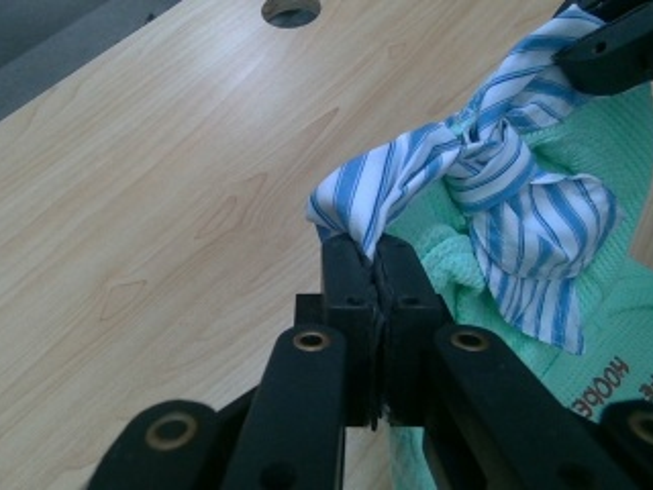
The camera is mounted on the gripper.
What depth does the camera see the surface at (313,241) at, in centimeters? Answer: 25.9 centimeters.
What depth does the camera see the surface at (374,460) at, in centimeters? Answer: 20.5 centimeters.
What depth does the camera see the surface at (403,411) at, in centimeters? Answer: 7.7 centimeters.
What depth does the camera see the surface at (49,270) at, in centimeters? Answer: 25.7 centimeters.
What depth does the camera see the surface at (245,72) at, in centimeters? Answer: 32.7 centimeters.
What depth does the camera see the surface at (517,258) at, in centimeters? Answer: 12.2 centimeters.
